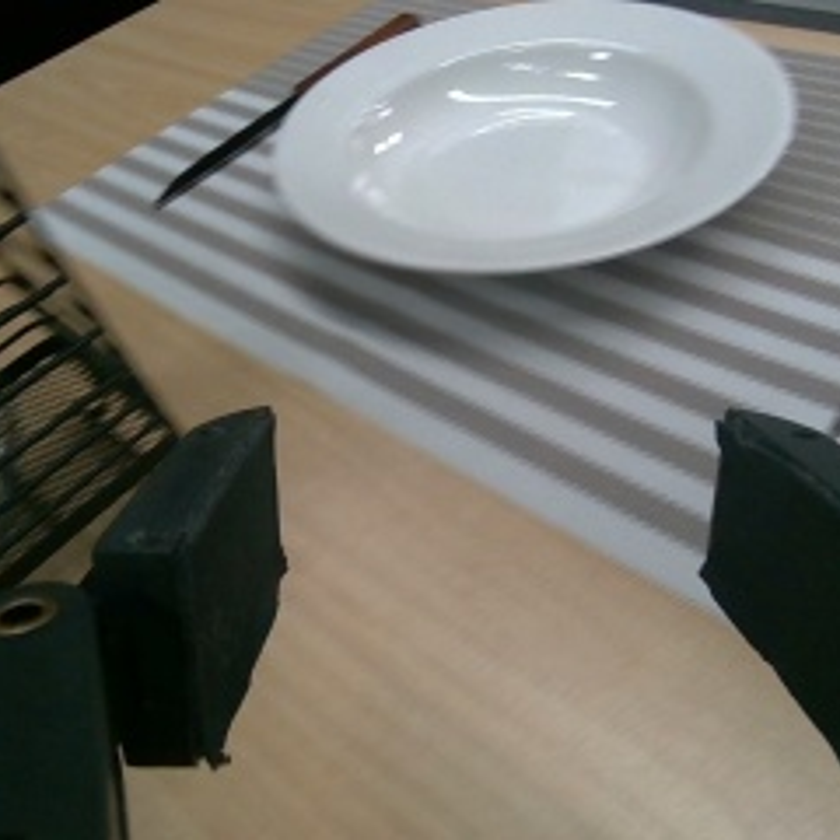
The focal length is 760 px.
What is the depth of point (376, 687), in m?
0.199
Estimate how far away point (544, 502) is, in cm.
22.7
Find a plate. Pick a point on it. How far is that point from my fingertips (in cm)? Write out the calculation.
Where the fingertips would meet: pixel (489, 463), depth ≈ 11.2 cm
Plate: pixel (530, 131), depth ≈ 35.2 cm
Ahead = object depth - fingertip depth = 35.2 - 11.2 = 24.0 cm
Right of the fingertips ≈ 3.8 cm
Down from the fingertips ≈ -14.0 cm
Total distance = sqrt(ahead^2 + right^2 + down^2) = sqrt(24.0^2 + 3.8^2 + (-14.0)^2) = 28.0 cm
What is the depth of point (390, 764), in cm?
18.6
